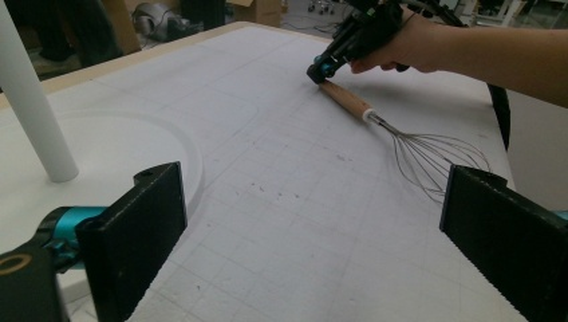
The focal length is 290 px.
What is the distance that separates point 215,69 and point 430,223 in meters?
0.374

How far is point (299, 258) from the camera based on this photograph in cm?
19.3

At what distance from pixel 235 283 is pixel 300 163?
0.138 meters

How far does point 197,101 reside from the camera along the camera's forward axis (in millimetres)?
365

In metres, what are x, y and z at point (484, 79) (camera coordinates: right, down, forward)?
(0.261, -0.104, 0.373)

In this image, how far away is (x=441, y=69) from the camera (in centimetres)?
38.3

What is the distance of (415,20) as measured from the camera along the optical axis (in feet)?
1.179

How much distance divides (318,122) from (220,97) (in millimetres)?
133

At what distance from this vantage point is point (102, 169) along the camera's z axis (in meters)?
0.226

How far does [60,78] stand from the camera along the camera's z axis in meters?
0.384

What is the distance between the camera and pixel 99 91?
0.358 meters

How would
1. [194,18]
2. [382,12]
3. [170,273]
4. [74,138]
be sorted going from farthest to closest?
[194,18]
[382,12]
[74,138]
[170,273]

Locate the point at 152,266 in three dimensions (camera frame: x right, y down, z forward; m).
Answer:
(-0.033, 0.027, 0.073)

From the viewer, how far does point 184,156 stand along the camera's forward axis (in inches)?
10.03

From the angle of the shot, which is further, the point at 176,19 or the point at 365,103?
the point at 176,19

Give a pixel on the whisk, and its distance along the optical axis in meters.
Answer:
(374,117), 0.338 meters

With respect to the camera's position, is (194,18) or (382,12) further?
(194,18)

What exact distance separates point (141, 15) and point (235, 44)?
82.41 inches
